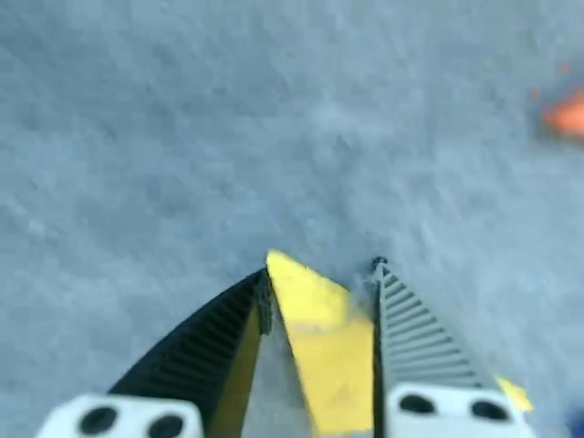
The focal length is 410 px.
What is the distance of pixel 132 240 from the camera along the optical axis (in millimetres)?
121

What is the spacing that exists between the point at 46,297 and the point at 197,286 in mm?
48

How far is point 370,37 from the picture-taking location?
0.321 feet

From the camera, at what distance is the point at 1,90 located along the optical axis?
0.347ft

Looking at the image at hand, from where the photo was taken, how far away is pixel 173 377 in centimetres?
8.6

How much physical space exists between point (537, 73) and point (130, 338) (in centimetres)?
13.9

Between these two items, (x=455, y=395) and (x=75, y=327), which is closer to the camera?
(x=455, y=395)

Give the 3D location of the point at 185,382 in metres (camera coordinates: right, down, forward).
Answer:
(-0.022, 0.034, 0.085)

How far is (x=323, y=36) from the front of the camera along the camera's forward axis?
0.321ft

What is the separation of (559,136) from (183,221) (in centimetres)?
10.2

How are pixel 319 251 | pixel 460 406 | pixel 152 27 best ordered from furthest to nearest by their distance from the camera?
1. pixel 319 251
2. pixel 152 27
3. pixel 460 406

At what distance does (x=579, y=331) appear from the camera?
0.128m

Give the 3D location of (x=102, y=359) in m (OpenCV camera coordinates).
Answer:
(-0.063, 0.047, 0.138)

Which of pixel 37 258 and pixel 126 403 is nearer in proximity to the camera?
pixel 126 403

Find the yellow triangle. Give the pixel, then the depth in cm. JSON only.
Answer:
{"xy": [324, 342], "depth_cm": 13.1}

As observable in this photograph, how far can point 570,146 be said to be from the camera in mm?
105

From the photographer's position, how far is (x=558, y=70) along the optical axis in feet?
0.324
